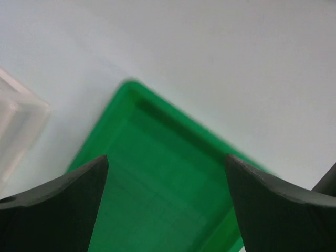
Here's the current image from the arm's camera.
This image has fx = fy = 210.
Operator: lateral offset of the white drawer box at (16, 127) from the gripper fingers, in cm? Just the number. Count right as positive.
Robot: -23
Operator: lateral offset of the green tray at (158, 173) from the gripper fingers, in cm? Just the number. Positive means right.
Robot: -2
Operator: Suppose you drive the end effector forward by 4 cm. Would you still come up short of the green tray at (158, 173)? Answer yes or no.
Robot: Yes.
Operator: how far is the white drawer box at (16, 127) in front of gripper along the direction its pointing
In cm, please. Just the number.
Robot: 11
